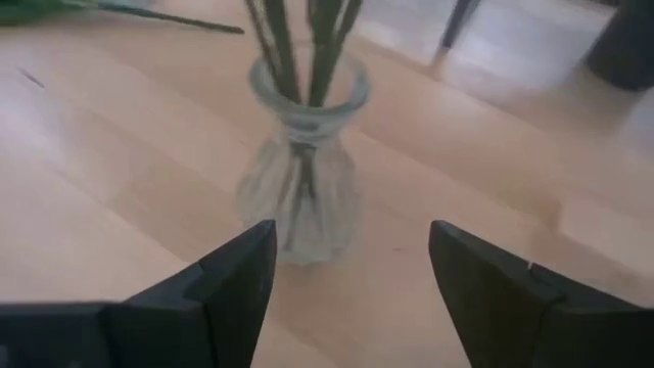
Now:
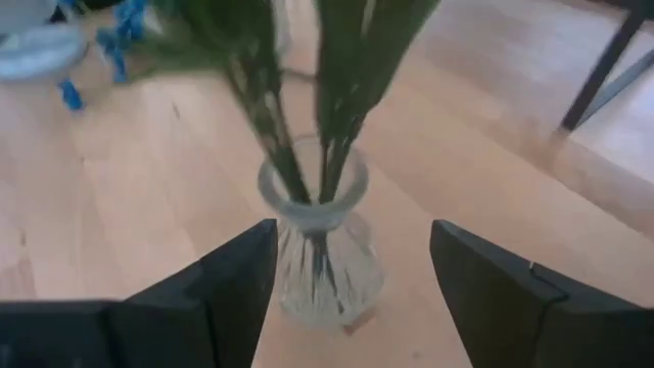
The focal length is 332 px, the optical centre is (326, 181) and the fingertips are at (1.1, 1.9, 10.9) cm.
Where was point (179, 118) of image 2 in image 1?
[42, 86]
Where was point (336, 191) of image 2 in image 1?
[327, 97]
